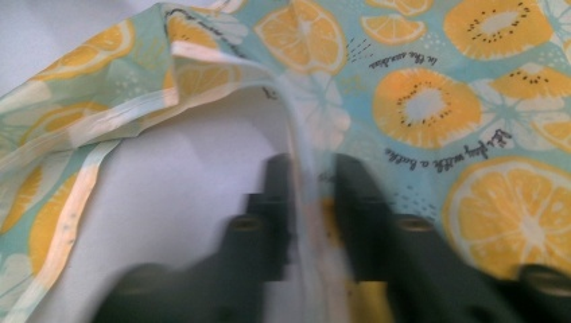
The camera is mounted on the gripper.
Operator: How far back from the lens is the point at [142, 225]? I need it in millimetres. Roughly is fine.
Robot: About 97 mm.
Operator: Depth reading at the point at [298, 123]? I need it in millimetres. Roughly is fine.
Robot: About 114 mm.
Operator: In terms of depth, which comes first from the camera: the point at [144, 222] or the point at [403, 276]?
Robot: The point at [403, 276].
